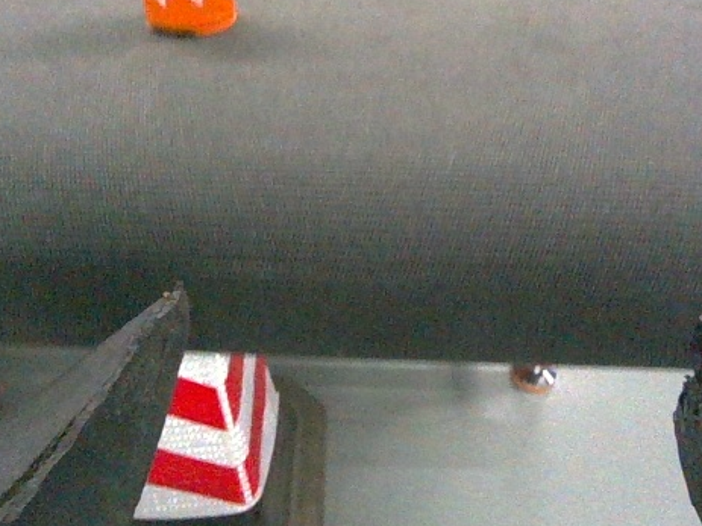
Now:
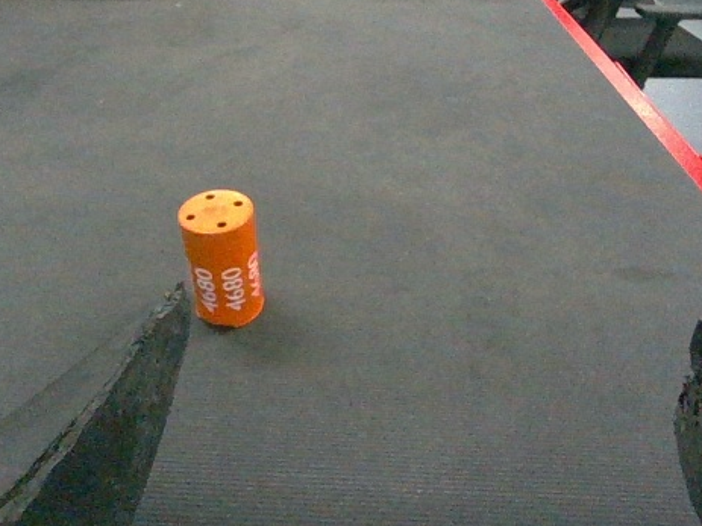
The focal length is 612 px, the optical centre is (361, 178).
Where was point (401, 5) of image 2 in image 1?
out of view
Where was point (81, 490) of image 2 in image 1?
on the gripper
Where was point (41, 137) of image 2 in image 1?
out of view
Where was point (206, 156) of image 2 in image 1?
out of view
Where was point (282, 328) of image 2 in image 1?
[259, 34]
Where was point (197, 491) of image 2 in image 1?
[122, 150]
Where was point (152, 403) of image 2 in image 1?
on the gripper
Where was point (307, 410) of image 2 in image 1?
[288, 88]
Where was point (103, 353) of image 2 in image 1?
on the gripper
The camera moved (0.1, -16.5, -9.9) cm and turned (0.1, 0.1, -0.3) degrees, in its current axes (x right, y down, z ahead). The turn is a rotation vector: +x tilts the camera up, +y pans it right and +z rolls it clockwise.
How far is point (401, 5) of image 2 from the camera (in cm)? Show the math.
Same point in image 1: out of view, so can't triangulate
Estimated depth ≈ 106.9 cm
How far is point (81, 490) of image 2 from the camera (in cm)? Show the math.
Same point in image 1: it moves with the camera, so can't triangulate
Estimated depth ≈ 7.0 cm
